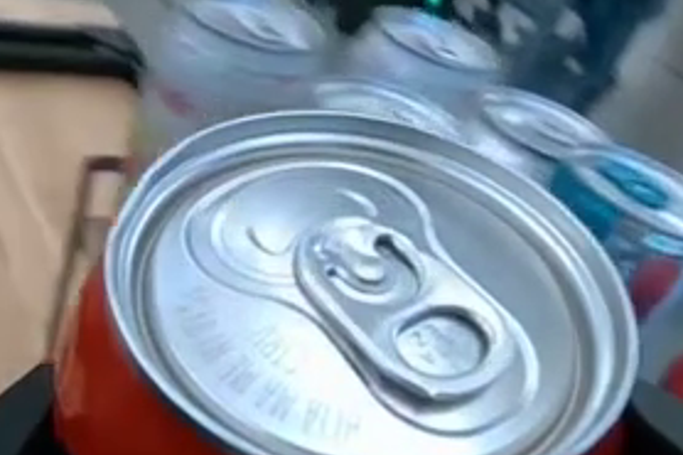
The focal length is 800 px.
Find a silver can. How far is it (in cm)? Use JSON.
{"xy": [418, 52], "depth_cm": 32.6}
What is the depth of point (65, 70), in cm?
81.8
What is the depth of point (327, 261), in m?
0.086
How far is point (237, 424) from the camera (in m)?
0.072
